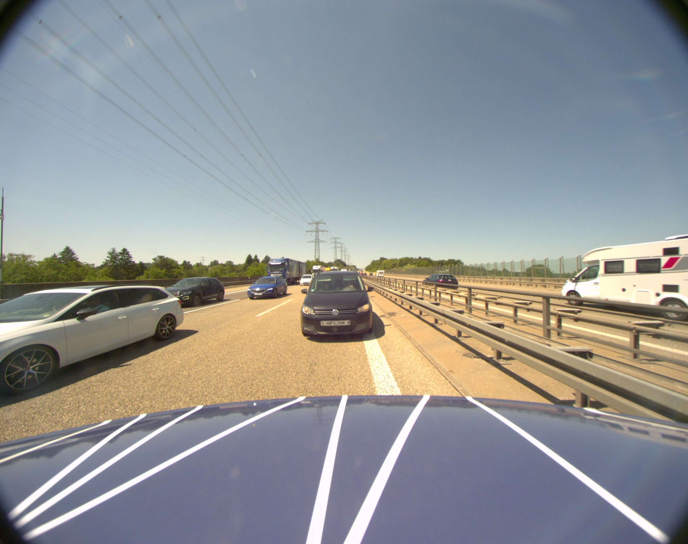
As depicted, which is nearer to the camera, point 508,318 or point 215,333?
point 215,333

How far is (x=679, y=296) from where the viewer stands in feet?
26.8

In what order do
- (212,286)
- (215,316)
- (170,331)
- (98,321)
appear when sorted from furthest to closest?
(212,286), (215,316), (170,331), (98,321)

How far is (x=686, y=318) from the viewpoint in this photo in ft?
30.2

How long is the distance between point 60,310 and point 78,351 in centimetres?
152

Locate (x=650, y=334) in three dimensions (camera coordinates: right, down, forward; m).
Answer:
(4.60, 0.89, 3.63)

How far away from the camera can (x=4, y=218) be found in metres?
11.6

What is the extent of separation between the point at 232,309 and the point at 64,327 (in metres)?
8.10

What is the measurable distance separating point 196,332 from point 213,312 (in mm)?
4008

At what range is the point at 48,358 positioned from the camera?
3620mm

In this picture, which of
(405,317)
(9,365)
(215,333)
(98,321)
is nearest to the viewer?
(9,365)

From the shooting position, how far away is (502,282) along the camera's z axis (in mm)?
35609

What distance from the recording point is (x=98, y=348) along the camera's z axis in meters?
4.35

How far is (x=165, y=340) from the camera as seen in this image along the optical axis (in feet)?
19.7

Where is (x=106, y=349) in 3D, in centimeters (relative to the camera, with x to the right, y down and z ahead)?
(-444, 139, 449)

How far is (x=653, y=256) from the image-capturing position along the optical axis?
8.82 m

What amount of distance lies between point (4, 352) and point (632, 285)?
56.0 feet

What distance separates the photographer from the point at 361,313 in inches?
227

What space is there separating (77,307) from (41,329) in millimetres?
639

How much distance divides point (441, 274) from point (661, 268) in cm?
5483

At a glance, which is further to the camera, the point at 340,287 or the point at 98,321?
the point at 340,287

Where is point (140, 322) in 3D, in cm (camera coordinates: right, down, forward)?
(-448, 104, 527)

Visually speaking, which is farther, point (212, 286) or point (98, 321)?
point (212, 286)
